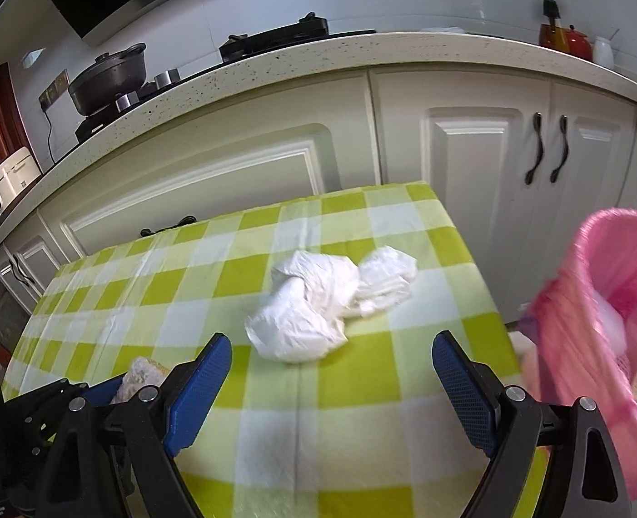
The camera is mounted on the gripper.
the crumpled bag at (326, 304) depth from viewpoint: 18.1 centimetres.
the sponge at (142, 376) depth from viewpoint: 16.0 centimetres.
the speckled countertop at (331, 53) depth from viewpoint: 25.1 centimetres.
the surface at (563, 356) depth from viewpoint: 12.0 centimetres.
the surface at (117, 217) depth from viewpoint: 42.8 centimetres.
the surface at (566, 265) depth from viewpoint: 13.5 centimetres.
